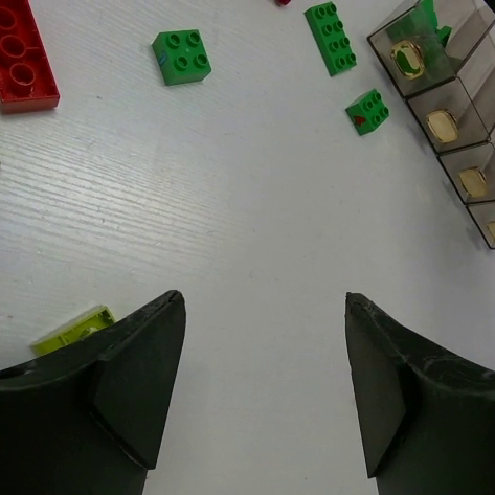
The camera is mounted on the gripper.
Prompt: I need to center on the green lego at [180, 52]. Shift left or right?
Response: Left

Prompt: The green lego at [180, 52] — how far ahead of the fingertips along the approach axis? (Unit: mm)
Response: 219 millimetres

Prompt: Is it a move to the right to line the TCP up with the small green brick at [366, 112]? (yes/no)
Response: Yes

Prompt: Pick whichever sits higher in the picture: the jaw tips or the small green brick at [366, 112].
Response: The small green brick at [366, 112]

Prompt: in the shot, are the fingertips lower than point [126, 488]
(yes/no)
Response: No

